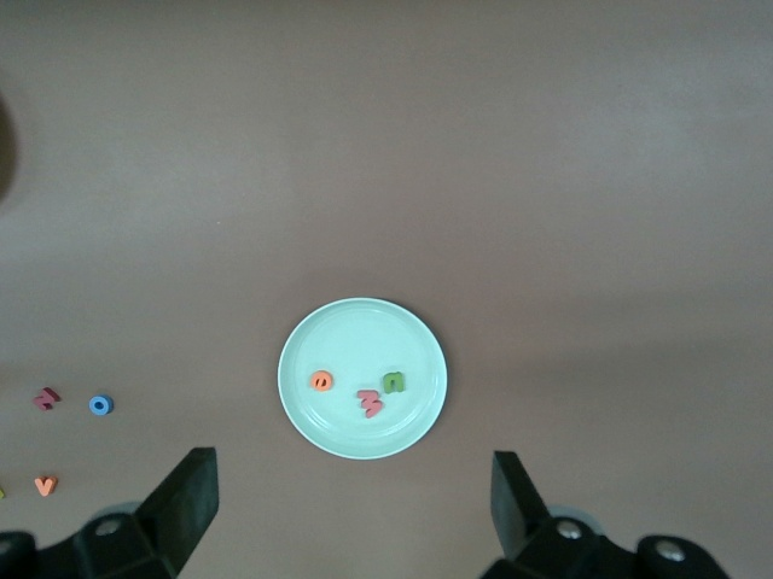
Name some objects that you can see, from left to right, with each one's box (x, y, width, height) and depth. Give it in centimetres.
turquoise plate: [278, 298, 169, 162], 56.2 cm
green letter: [383, 372, 22, 21], 56.5 cm

